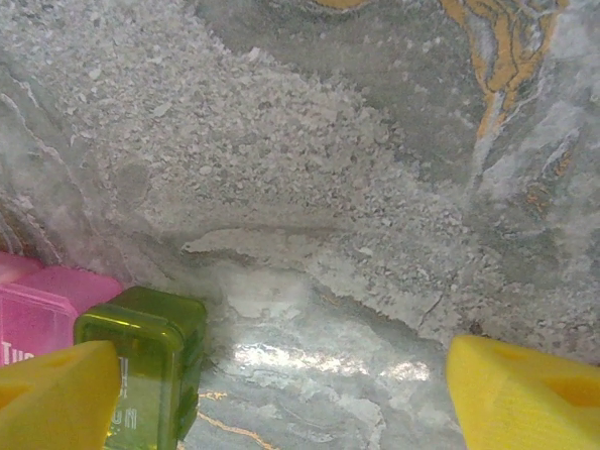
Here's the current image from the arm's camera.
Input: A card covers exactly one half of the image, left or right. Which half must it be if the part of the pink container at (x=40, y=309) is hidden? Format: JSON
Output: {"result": "left"}
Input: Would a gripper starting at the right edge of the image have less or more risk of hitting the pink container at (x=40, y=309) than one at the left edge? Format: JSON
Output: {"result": "less"}
